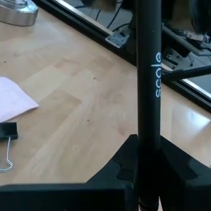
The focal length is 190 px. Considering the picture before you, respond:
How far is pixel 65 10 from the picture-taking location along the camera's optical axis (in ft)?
1.989

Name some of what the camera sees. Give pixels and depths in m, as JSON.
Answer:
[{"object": "black pen", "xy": [148, 88], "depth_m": 0.079}]

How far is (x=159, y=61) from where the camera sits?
0.078m

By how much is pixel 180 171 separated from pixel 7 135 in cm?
21.3

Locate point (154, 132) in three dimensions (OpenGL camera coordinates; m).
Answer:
(0.022, -0.012, -0.082)

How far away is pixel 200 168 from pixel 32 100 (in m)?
0.268

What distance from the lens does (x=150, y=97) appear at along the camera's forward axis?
0.080 m

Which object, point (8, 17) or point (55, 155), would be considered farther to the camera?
point (8, 17)

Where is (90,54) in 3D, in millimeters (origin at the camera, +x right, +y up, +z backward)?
(-37, 132, -495)

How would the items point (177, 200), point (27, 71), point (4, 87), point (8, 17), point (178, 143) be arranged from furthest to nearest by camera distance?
point (8, 17), point (178, 143), point (27, 71), point (4, 87), point (177, 200)

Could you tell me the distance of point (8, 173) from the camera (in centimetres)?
20.6

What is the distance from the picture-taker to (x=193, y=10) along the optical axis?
0.125 m

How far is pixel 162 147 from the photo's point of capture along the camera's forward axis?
3.27 inches

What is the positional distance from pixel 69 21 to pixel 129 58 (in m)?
0.205

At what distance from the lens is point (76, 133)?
28.1cm

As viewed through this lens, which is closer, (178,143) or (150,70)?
(150,70)

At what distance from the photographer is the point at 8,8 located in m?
0.416

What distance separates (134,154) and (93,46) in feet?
1.633
